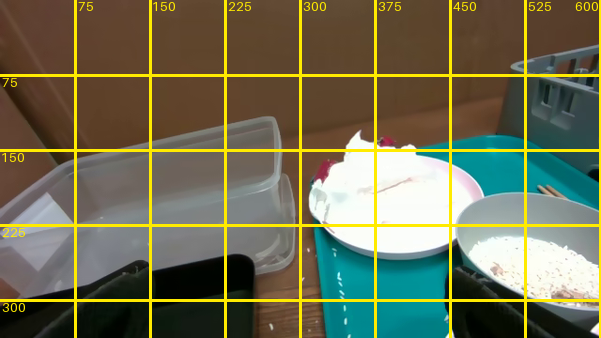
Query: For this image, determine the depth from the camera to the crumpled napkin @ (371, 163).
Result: roughly 38.2 cm
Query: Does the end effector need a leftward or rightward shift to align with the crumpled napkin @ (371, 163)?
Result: right
